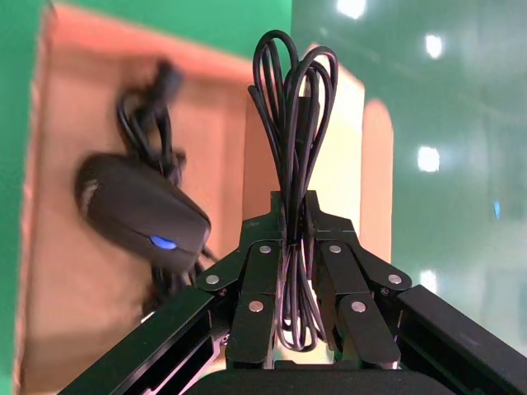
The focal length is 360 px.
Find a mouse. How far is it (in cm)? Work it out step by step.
Location: (136, 209)
Edge pixels: (77, 171), (202, 249)
Size in the image = √((202 − 77)² + (249 − 171)²) = 147 px
Actual size ≈ 10.3 cm
Distance = focal length × actual size / size in the image = 360 × 10.3 / 147 = 25.2 cm
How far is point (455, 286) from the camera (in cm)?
59.0
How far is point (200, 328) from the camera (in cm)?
9.2
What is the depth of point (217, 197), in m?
0.318
